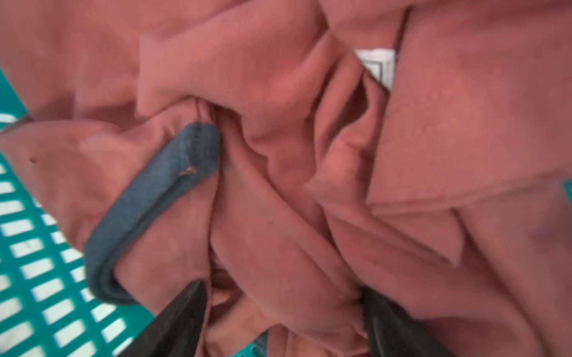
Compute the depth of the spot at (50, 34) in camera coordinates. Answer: 8.9 centimeters
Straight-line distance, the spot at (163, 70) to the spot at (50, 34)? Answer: 6.8 centimeters
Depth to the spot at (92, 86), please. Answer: 8.9 centimeters
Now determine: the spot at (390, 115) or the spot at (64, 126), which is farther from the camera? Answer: the spot at (64, 126)
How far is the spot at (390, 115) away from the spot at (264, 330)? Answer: 9.9 centimeters
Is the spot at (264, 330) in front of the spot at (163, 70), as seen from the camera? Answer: no
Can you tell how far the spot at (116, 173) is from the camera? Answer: 8.8 centimeters
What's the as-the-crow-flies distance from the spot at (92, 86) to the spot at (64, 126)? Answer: 2.0 centimeters
